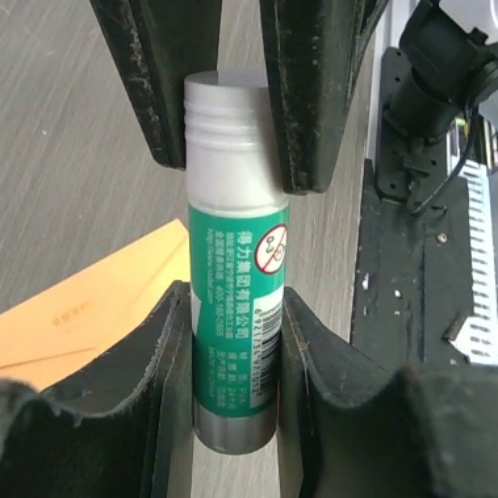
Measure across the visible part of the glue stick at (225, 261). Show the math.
Physical span ≈ 1.8 cm
Edge pixels: (190, 263), (282, 260)
Apparent span = √((282 - 190)² + (263 - 260)²) = 92 px
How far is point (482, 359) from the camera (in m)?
0.417
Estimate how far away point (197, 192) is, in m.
0.093
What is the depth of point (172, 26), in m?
0.087
